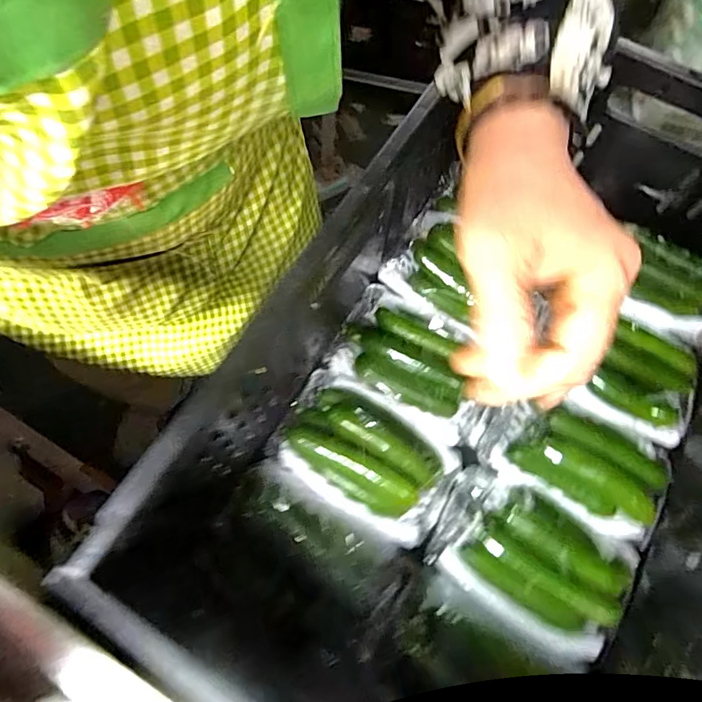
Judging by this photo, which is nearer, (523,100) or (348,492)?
(523,100)

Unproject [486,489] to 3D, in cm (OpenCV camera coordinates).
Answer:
(13.5, 13.9, 48.0)

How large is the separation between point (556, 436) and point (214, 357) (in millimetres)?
375

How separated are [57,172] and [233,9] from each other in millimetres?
70

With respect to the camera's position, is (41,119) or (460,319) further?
(460,319)

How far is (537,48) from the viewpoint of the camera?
0.707 ft

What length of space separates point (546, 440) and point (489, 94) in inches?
13.19

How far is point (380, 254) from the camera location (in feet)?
1.782

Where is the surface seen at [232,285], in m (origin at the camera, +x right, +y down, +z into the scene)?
(-0.125, -0.069, 0.507)

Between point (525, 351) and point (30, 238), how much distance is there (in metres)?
0.296

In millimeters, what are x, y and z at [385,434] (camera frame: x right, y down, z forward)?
(33, 80, 457)

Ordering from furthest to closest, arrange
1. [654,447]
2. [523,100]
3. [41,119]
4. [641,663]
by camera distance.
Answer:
[654,447] → [641,663] → [523,100] → [41,119]

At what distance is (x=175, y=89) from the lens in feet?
0.493

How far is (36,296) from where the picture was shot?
42.1 cm

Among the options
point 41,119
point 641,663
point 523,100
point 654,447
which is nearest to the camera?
point 41,119

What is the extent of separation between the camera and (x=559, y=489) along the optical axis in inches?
18.36

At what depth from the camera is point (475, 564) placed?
440mm

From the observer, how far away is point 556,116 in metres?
0.214

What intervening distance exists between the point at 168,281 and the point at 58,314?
102 millimetres

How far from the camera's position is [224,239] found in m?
0.440

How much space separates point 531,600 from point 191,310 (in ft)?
1.372

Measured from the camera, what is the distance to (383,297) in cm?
54.0

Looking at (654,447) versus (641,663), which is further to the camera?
(654,447)
